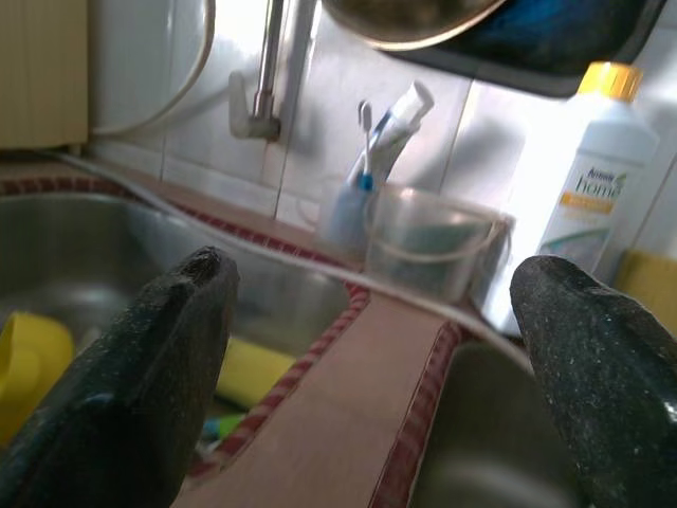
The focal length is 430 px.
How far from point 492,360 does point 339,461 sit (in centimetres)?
21.3

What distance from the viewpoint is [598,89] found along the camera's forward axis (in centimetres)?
32.4

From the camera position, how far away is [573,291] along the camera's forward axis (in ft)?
0.262

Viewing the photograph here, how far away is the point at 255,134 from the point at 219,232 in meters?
0.114

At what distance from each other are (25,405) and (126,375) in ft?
1.059

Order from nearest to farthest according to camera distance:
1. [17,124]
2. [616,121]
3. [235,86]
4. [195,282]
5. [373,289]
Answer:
1. [195,282]
2. [616,121]
3. [373,289]
4. [235,86]
5. [17,124]

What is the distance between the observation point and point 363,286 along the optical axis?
0.399 metres

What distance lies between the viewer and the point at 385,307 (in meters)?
0.373

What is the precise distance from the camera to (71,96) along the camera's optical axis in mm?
554

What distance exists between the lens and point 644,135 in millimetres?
312

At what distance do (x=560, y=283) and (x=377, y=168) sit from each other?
343mm

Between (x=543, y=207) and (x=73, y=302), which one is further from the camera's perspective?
(x=73, y=302)

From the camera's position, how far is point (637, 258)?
0.379m

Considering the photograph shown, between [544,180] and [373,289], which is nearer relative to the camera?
[544,180]

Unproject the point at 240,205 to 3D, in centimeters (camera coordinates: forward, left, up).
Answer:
(55.6, 12.7, 5.7)

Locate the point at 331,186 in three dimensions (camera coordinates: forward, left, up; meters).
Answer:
(0.441, 0.006, 0.065)

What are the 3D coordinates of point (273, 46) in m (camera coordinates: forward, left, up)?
(0.461, 0.070, 0.221)

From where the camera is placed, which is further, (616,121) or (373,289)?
(373,289)

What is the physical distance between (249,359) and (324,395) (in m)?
0.231

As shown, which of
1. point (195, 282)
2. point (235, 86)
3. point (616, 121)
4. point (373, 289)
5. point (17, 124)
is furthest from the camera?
point (17, 124)

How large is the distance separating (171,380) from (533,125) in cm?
43.4

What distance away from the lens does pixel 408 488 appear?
0.203 meters

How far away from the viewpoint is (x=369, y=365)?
283 mm
